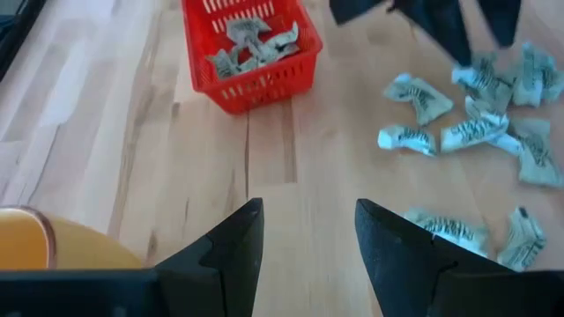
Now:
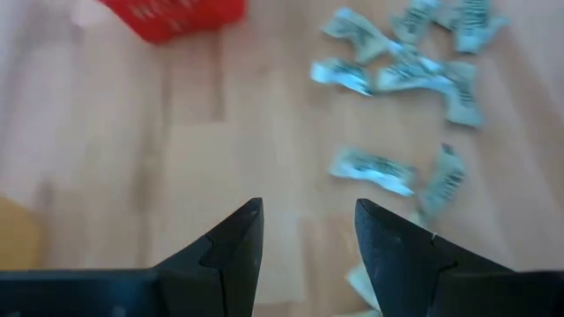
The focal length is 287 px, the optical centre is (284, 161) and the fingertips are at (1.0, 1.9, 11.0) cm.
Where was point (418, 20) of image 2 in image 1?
[477, 79]
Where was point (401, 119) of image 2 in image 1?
[469, 178]
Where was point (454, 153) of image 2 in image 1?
[531, 217]
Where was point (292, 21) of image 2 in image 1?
[354, 88]
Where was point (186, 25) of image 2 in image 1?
[262, 99]
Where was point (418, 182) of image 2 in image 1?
[492, 245]
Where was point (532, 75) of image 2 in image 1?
out of view
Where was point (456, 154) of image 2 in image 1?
[533, 218]
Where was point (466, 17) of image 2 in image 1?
[527, 72]
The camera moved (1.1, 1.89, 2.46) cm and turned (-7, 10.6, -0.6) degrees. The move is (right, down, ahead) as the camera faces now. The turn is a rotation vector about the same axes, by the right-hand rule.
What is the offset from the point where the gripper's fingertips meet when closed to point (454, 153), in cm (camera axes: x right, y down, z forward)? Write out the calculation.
In image 1: (531, 217)
Lens distortion: small
Corrected for the turn = (531, 217) rotated by (7, -10.6, 0.6) degrees = (447, 179)
Disparity in y = 179 - 153 = 26 px
Pixels from centre = 179 - 161 = 18 px
Depth = (focal length · move down - pixels from centre · move ahead) / disparity = (287 · 1.89 - 18 · 2.46) / 26 = (542.43 - 44.28) / 26 = 498.15 / 26 = 19.2 cm
Right of the camera = (x - centre x) · depth / focal length = (454 - 284) · 19.2 / 287 = 11.4 cm
Down from the camera = (y - centre y) · depth / focal length = (153 - 161) · 19.2 / 287 = -0.5 cm
Offset = (right, down, depth) - fingertips = (11.4, -0.5, 19.2) - (1.0, 1.9, 11.0) = (10.4, -2.4, 8.2) cm
Between the fingers? no
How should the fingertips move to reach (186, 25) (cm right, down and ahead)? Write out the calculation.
In image 1: (262, 99)
Lens distortion: small
Corrected for the turn = (262, 99) rotated by (7, -10.6, 0.6) degrees = (206, 58)
Disparity in y = 58 - 25 = 33 px
Pixels from centre = 58 - 161 = -103 px
Depth = (focal length · move down - pixels from centre · move ahead) / disparity = (287 · 1.89 - (-103) · 2.46) / 33 = (542.43 - (-253.38)) / 33 = 795.81 / 33 = 24.1 cm
Right of the camera = (x - centre x) · depth / focal length = (186 - 284) · 24.1 / 287 = -8.2 cm
Down from the camera = (y - centre y) · depth / focal length = (25 - 161) · 24.1 / 287 = -11.4 cm
Offset = (right, down, depth) - fingertips = (-8.2, -11.4, 24.1) - (1.0, 1.9, 11.0) = (-9.2, -13.3, 13.1) cm
Between the fingers? no
